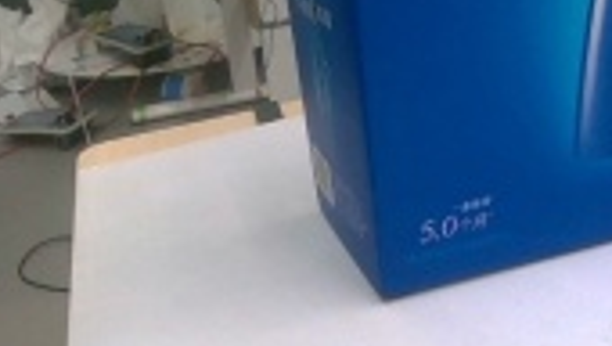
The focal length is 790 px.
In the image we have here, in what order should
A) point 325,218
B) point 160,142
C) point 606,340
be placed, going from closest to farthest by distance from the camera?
point 606,340 < point 325,218 < point 160,142

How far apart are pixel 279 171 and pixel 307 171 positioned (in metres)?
0.02

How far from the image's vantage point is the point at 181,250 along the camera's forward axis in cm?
44.7

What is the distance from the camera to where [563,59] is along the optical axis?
1.126ft

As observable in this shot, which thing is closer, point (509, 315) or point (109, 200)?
point (509, 315)

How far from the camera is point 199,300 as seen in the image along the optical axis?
0.40 metres

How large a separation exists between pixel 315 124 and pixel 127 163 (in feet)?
0.70

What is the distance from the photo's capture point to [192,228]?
0.47 metres

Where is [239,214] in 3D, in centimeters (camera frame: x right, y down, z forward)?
(-4.1, 2.5, 47.4)

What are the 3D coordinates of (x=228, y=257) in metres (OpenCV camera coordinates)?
(-0.043, 0.047, 0.433)

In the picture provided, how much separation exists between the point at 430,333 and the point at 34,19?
3025 millimetres

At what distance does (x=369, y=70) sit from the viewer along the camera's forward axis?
0.32 meters

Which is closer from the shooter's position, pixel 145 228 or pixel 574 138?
pixel 574 138

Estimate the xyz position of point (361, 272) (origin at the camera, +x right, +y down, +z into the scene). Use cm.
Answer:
(2.7, 5.0, 39.6)

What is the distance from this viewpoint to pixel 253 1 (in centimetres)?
246.0

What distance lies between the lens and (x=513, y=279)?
1.222 ft

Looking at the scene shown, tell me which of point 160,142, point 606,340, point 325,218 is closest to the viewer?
point 606,340

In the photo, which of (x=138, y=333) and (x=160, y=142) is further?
(x=160, y=142)

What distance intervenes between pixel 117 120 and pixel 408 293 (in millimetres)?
2515

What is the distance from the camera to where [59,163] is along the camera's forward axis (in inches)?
103.07

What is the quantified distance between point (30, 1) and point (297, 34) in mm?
2963

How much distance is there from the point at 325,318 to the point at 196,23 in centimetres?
266.1

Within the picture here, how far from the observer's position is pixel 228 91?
2.80 meters
